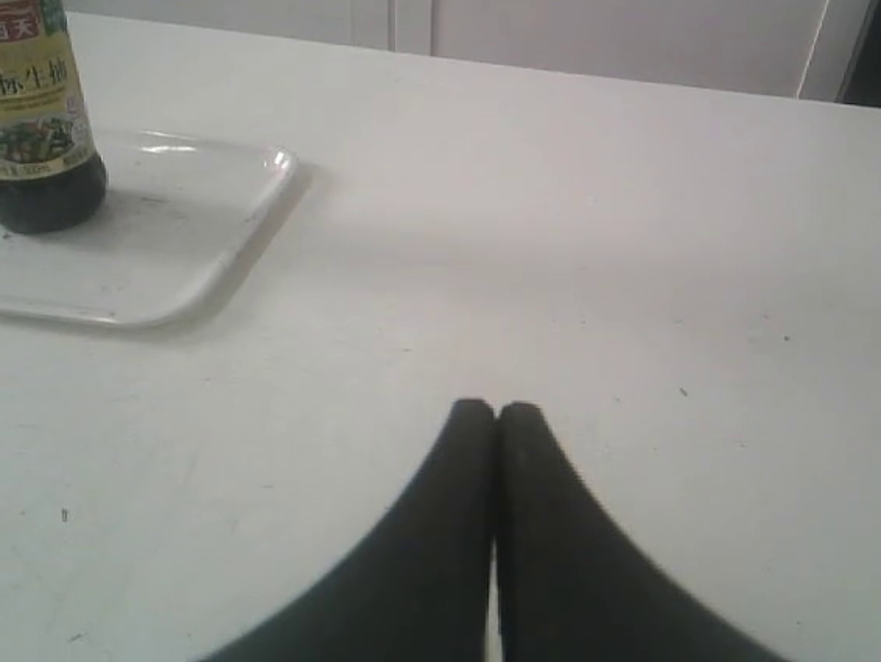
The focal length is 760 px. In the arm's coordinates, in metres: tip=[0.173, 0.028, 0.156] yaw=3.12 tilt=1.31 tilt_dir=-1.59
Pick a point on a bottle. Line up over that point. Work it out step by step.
Bottle: at (41, 100)
Spot straight below the gripper: below the picture
Error right in the picture ~ -0.227 m
Error up in the picture ~ 0.288 m
Picture right, in the arm's axes = (cos(yaw), sin(yaw)) = (cos(3.12), sin(3.12)) = (-1.000, 0.022)
Picture up, in the arm's axes = (-sin(yaw), cos(yaw)) = (-0.022, -1.000)
Move = error right * picture right + error up * picture up = -0.227 * (-1.000, 0.022) + 0.288 * (-0.022, -1.000) = (0.221, -0.293) m
New position = tip + move = (0.173, 0.028) + (0.221, -0.293) = (0.394, -0.265) m
Length of the move = sqrt(0.221**2 + (-0.293)**2) = 0.367 m
Lined up before the move (within 0.02 m)? 0.367 >= 0.02, so no
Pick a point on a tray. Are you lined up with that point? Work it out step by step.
Tray: at (171, 248)
Spot straight below the gripper: below the picture
Error right in the picture ~ -0.173 m
Error up in the picture ~ 0.272 m
Picture right, in the arm's axes = (cos(yaw), sin(yaw)) = (cos(3.12), sin(3.12)) = (-1.000, 0.022)
Picture up, in the arm's axes = (-sin(yaw), cos(yaw)) = (-0.022, -1.000)
Move = error right * picture right + error up * picture up = -0.173 * (-1.000, 0.022) + 0.272 * (-0.022, -1.000) = (0.167, -0.276) m
New position = tip + move = (0.173, 0.028) + (0.167, -0.276) = (0.340, -0.248) m
Length of the move = sqrt(0.167**2 + (-0.276)**2) = 0.323 m
Lined up (within 0.02 m)? 0.323 >= 0.02, so no
